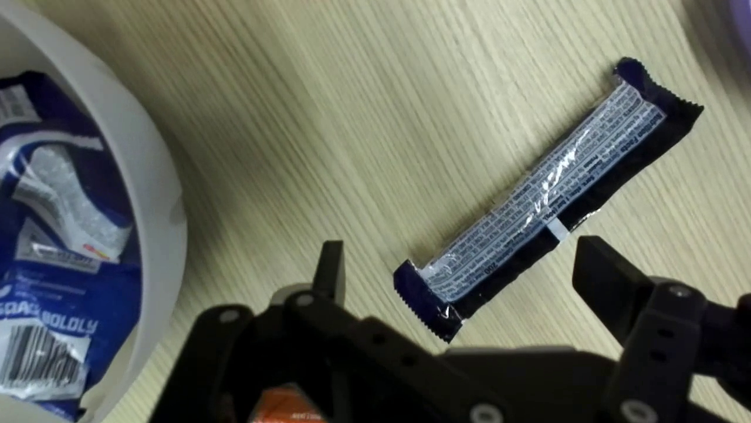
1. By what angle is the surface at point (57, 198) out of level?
23 degrees
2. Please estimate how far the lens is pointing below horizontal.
77 degrees
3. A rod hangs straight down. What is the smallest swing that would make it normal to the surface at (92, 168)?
67 degrees
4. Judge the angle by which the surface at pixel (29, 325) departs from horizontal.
11 degrees
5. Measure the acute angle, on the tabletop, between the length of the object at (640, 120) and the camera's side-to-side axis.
46 degrees
